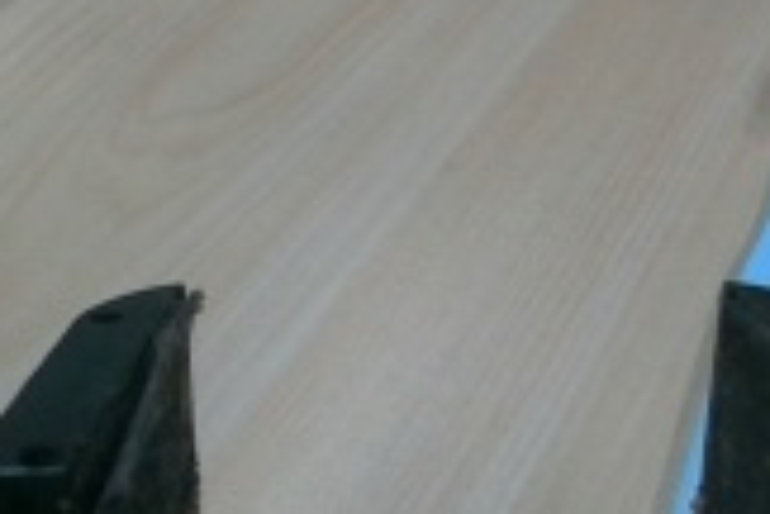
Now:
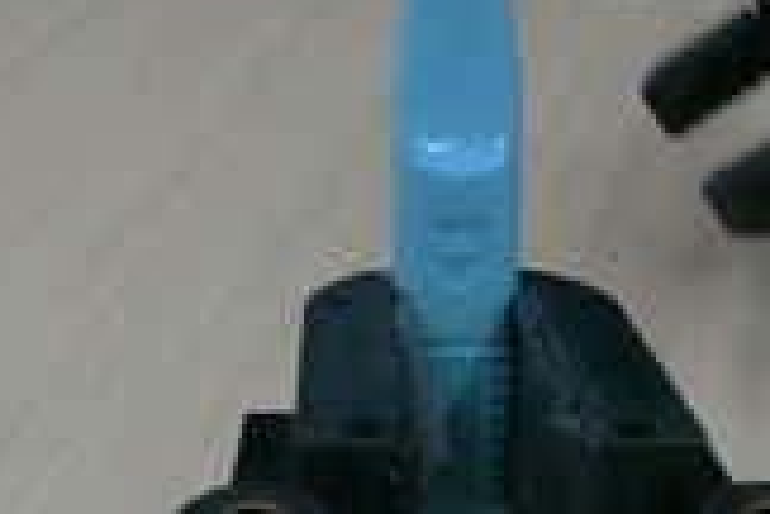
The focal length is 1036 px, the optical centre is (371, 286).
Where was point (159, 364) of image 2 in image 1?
out of view
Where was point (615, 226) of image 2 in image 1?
out of view
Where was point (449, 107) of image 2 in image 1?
out of view
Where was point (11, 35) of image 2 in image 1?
out of view
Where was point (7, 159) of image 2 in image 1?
out of view
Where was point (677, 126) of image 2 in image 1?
out of view
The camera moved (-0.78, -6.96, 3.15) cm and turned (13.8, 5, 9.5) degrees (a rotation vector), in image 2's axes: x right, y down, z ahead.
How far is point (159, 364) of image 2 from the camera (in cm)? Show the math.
Match in image 1: out of view, so can't triangulate
Depth by eye ≈ 31.1 cm
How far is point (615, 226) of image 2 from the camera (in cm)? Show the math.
Match in image 1: out of view, so can't triangulate
Depth by eye ≈ 35.1 cm
